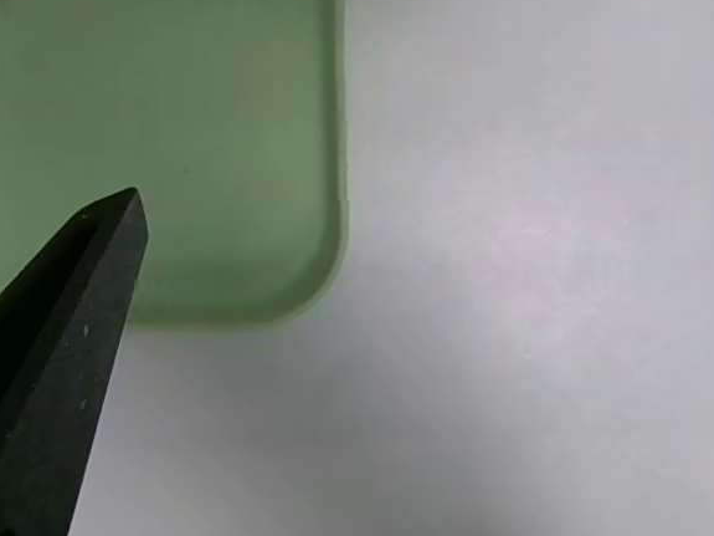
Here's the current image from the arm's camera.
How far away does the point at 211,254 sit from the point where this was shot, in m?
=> I'd estimate 0.289 meters.
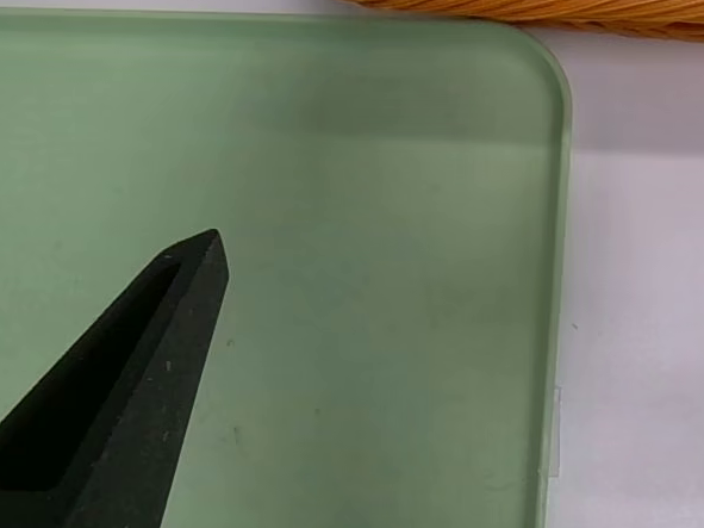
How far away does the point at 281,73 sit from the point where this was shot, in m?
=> I'd estimate 0.322 meters.
